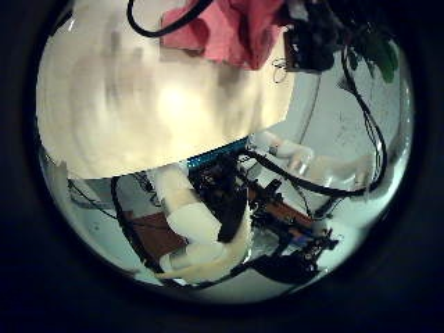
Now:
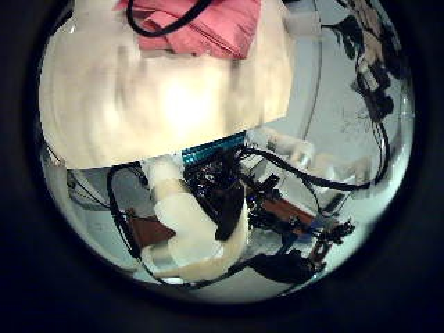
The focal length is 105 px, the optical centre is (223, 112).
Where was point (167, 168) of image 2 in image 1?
[176, 177]
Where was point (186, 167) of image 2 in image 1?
[189, 171]
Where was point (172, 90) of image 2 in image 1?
[182, 100]
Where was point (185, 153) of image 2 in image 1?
[189, 159]
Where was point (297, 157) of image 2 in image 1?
[296, 165]
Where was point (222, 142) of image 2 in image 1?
[226, 147]
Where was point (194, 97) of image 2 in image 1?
[204, 106]
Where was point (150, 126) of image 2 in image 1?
[158, 137]
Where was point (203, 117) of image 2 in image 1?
[211, 125]
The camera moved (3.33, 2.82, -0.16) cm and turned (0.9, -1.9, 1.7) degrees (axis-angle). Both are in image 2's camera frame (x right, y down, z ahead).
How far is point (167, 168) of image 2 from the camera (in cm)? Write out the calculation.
Match in image 1: (176, 177)
Lens distortion: too large to triangulate
Estimated depth ≈ 22.1 cm
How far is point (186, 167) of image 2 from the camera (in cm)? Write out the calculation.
Match in image 1: (189, 171)
Lens distortion: too large to triangulate
Estimated depth ≈ 36.3 cm
